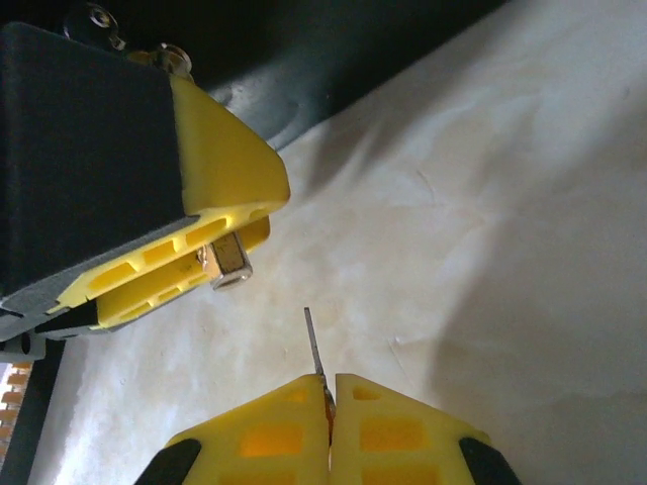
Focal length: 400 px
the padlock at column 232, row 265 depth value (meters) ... 0.11
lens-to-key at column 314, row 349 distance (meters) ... 0.12
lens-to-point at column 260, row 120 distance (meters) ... 0.16
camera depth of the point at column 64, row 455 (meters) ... 0.26
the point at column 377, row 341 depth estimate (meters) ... 0.11
